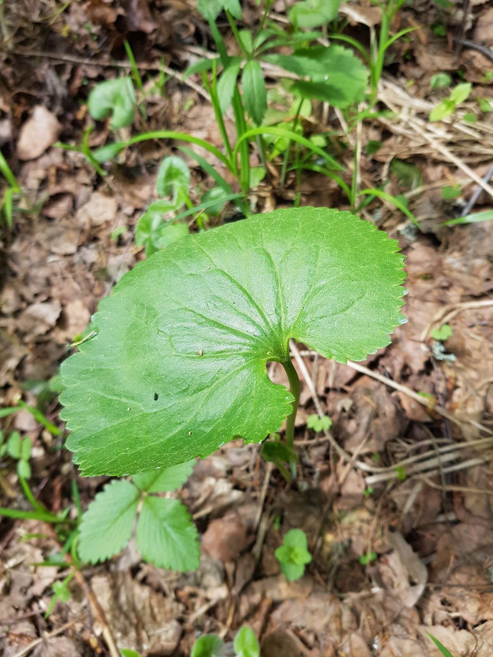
* **width of the small seedling seen at x=152, y=524:** 0.050 m
* **the small seedling seen at x=152, y=524 depth value:** 0.226 m
* **distance from the blade of grass seen at x=288, y=136 to the small seedling seen at x=152, y=524:** 0.188 m
